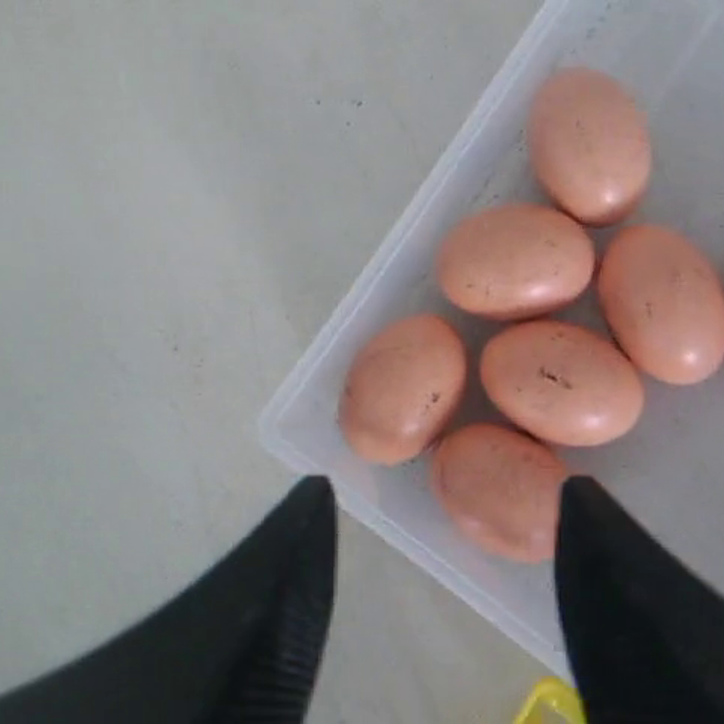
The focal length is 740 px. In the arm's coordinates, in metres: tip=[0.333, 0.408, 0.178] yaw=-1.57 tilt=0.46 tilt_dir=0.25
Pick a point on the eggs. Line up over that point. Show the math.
Eggs: pixel (561, 382)
Where the gripper would land: (492, 459)
Gap right in the image ≈ 0.023 m
Gap up in the image ≈ 0.026 m
Image right, in the arm's axes = (cos(yaw), sin(yaw)) = (cos(-1.57), sin(-1.57)) = (0.001, -1.000)
Image up, in the arm's axes = (-sin(yaw), cos(yaw)) = (1.000, 0.001)
Move = gap right * image right + gap up * image up = 0.023 * (0.001, -1.000) + 0.026 * (1.000, 0.001) = (0.026, -0.023) m
Goal = tip + move = (0.333, 0.408) + (0.026, -0.023) = (0.359, 0.385) m
Length of the move = sqrt(0.026^2 + (-0.023)^2) = 0.035 m
Lined up already (within 0.02 m)? 0.035 >= 0.02, so no
